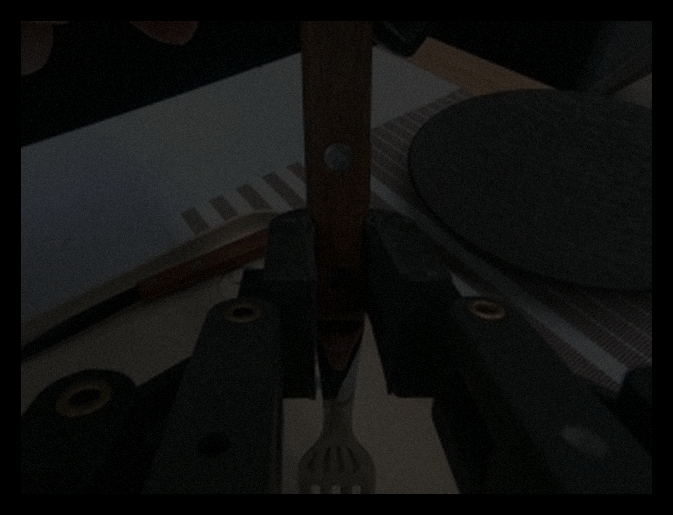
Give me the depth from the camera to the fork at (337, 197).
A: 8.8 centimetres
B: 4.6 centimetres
A

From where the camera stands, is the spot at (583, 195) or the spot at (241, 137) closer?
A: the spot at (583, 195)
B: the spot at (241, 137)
A

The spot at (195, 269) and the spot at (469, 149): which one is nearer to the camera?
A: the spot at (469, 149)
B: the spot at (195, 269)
B

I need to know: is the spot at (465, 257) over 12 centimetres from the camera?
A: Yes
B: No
A

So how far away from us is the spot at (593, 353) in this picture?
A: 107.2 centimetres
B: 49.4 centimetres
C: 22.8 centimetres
C

